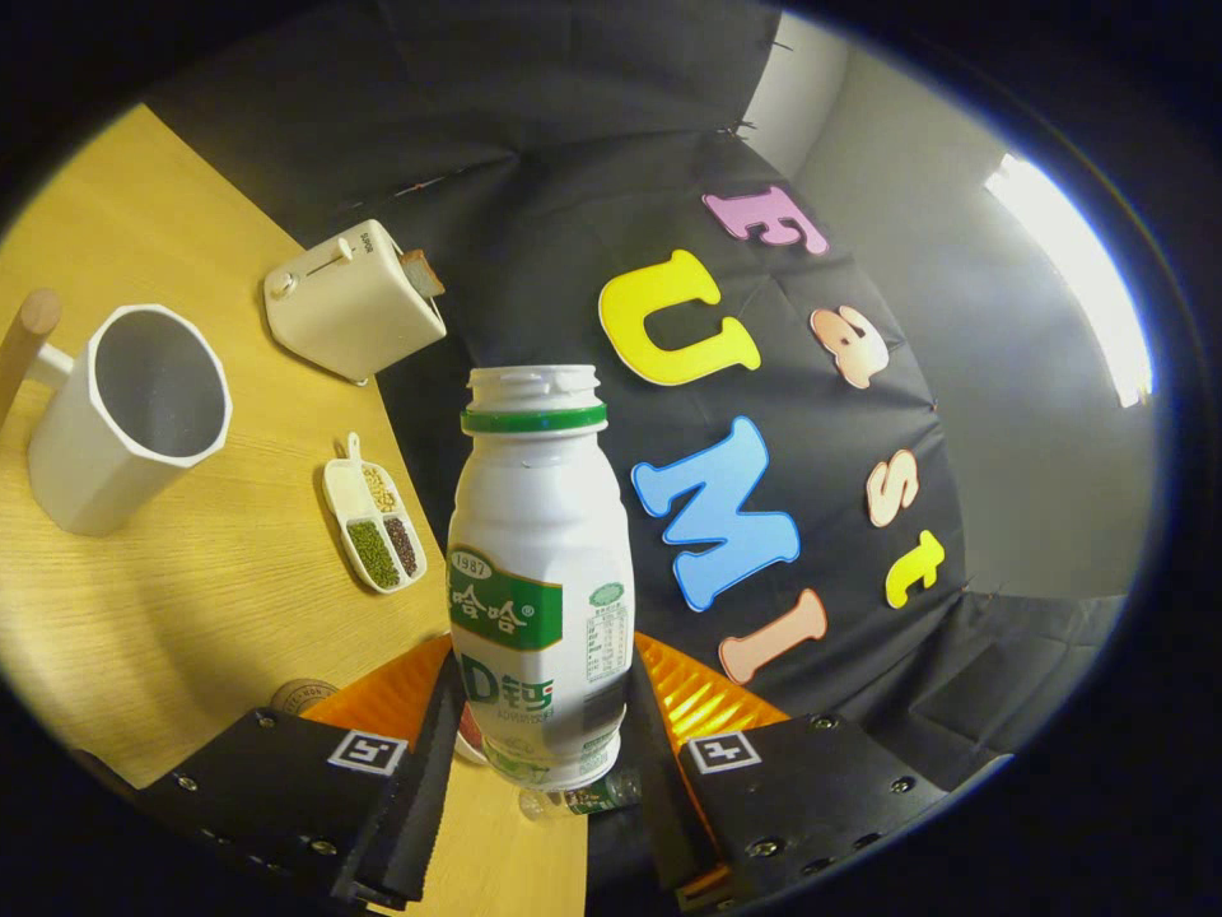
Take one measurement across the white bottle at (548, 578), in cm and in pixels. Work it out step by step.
Physical span ≈ 5.2 cm
Opposite edges: (448, 583), (633, 574)
Span in pixels = √((633 - 448)² + (583 - 574)²) = 185 px
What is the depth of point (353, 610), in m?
0.387
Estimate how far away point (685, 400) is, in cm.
83.6
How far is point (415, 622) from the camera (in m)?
0.490
